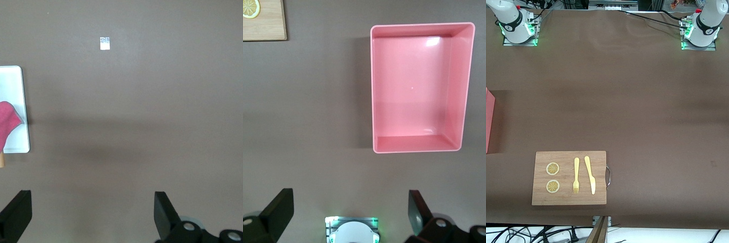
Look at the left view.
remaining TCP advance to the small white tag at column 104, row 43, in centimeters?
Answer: About 38.9cm
